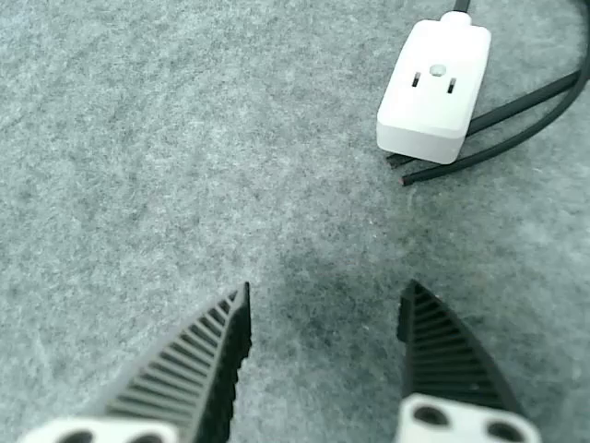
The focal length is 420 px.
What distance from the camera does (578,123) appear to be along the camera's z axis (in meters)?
0.15

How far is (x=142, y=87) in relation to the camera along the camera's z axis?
0.19 m

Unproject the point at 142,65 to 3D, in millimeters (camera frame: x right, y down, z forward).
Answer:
(-69, -71, 190)

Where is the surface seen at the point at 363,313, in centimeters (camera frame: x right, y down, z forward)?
(2.5, 3.2, 14.6)

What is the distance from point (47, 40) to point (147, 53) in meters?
0.06

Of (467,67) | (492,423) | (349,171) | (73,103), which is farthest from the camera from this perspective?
(73,103)

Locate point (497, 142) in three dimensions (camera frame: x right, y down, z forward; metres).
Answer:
(0.076, -0.030, 0.156)

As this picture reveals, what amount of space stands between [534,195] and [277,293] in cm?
9.8

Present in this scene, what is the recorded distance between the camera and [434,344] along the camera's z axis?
95 mm

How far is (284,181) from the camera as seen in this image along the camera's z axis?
0.539 feet

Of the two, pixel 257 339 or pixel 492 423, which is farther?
pixel 257 339

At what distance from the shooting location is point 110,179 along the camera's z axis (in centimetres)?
17.6

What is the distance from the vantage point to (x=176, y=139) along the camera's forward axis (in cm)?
17.7

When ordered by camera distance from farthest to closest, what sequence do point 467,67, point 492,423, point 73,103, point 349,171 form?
point 73,103 > point 349,171 > point 467,67 > point 492,423

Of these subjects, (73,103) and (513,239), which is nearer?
(513,239)

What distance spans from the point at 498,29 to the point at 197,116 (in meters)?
0.13

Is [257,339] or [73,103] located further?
[73,103]

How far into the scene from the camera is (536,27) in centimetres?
16.6

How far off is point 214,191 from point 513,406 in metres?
0.12

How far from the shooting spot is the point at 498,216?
0.487 feet

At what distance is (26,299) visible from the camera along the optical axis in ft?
0.55

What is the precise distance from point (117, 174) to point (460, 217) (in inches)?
5.45

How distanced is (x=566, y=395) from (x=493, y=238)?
54 millimetres
